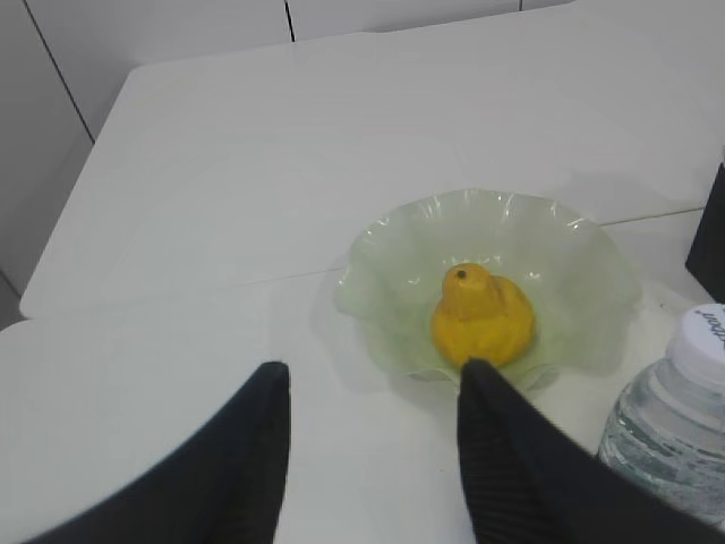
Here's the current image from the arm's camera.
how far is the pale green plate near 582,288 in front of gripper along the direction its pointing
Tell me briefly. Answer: 11.8 in forward.
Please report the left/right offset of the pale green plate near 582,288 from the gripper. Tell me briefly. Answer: For the pale green plate near 582,288: 6.6 in to the right.
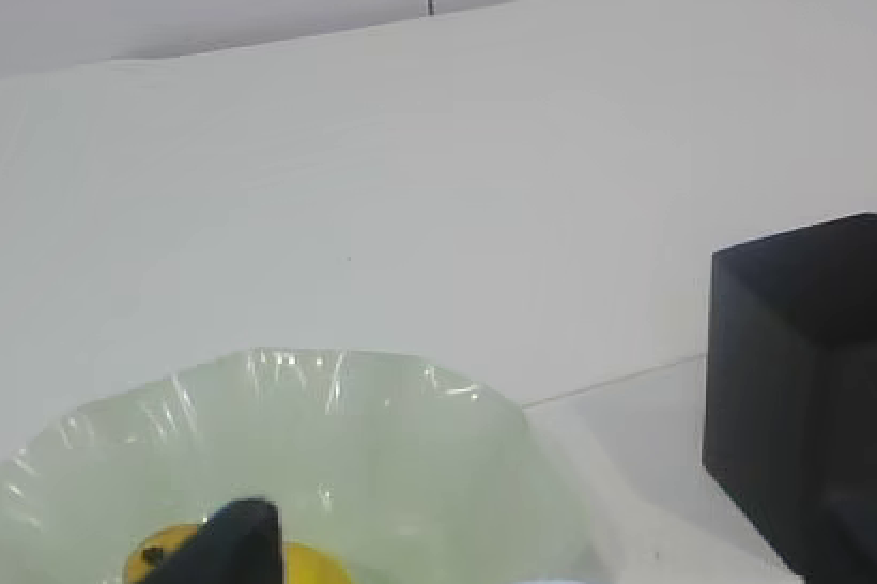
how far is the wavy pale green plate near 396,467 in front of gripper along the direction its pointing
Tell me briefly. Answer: 10.4 in forward.
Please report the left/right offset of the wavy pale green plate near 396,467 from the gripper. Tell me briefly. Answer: For the wavy pale green plate near 396,467: 2.1 in to the left.
